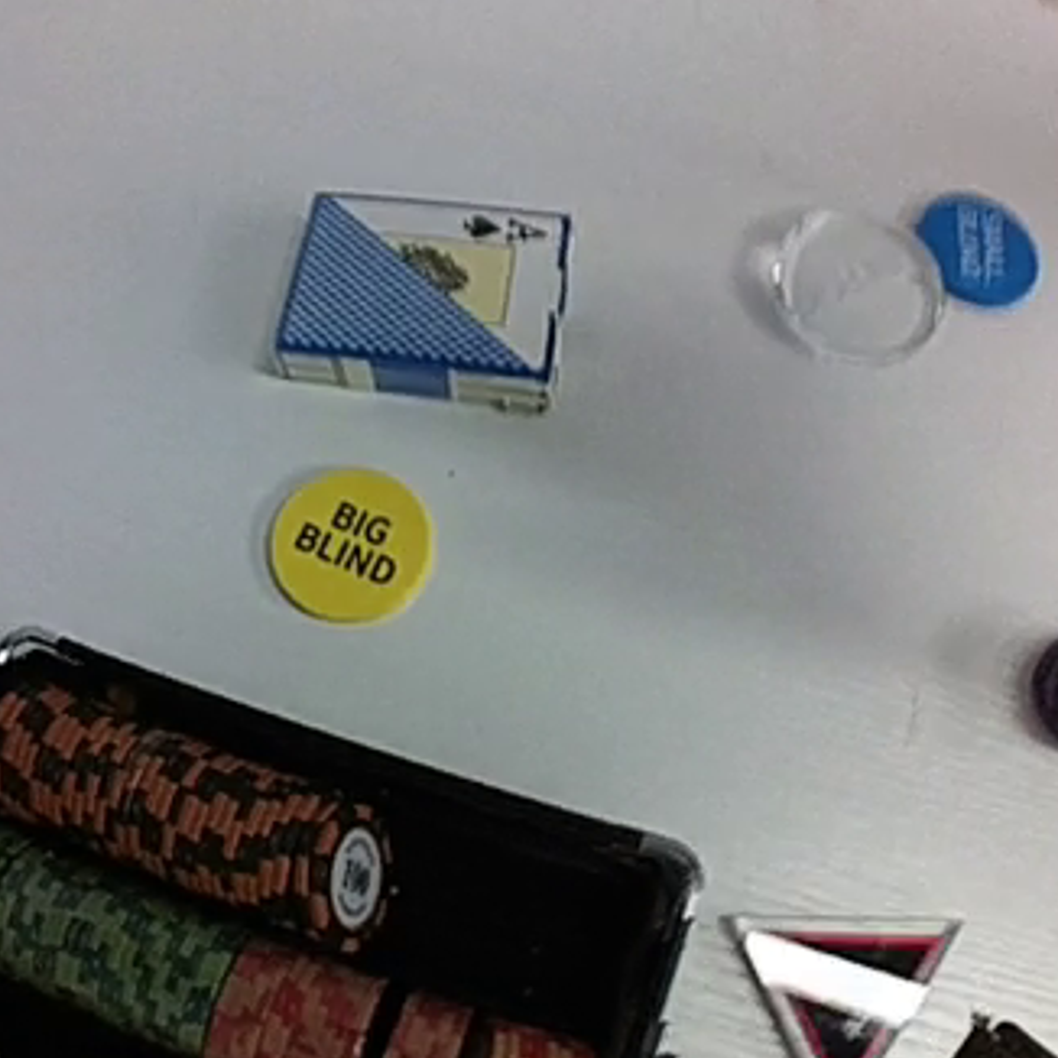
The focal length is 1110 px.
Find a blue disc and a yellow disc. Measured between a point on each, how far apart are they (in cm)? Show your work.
Blue disc: at (988, 261), depth ≈ 37.4 cm
Yellow disc: at (355, 546), depth ≈ 34.0 cm
Offset in the image plane ≈ 25.2 cm
Depth offset = 37.4 − 34.0 = 3.4 cm
Distance = √(offset in the image plane² + depth offset²) = √(25.2² + 3.4²) = 25.4 cm
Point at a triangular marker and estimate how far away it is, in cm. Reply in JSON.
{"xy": [838, 981], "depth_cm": 29.1}
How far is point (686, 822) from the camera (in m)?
0.313
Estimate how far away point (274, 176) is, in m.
0.398
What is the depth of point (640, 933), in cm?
26.8
